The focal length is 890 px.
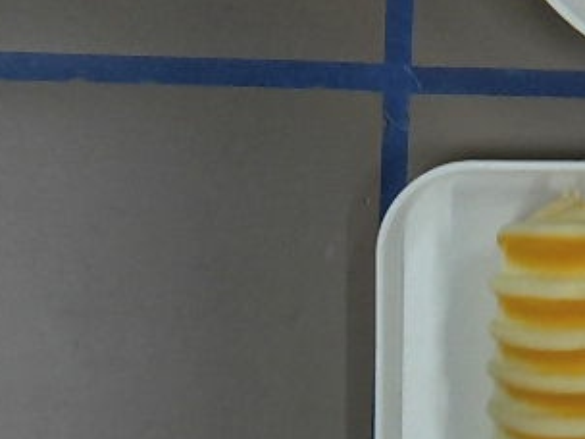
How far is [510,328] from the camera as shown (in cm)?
31.0

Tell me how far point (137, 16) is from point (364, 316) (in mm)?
139

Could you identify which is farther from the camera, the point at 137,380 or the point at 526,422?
the point at 137,380

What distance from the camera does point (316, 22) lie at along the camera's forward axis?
12.86 inches

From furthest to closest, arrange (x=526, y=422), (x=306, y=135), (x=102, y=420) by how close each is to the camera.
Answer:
(x=102, y=420) → (x=306, y=135) → (x=526, y=422)

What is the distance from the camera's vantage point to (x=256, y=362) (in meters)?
0.351

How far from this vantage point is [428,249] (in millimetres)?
337

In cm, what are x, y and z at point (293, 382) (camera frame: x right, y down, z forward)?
(0.0, 6.4, 35.2)

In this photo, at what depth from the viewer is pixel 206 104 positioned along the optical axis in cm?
33.5

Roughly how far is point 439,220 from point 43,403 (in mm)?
171

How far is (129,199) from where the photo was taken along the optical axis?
34.3cm

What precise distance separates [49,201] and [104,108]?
0.041m

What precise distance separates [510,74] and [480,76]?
0.038 ft

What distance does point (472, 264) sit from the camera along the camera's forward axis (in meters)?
0.337

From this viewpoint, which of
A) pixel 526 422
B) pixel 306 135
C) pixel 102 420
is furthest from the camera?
pixel 102 420

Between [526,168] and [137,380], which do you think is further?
[137,380]

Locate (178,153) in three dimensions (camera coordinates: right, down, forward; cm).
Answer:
(-4.2, -2.4, 33.9)

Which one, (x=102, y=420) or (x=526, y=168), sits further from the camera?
(x=102, y=420)

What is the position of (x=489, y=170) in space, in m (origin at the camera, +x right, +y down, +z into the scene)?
(0.074, -0.019, 0.328)

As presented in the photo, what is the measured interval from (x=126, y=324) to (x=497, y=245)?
0.480 feet

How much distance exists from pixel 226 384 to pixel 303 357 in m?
0.032

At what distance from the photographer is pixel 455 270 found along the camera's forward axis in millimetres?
338

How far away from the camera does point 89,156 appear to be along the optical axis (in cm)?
34.1
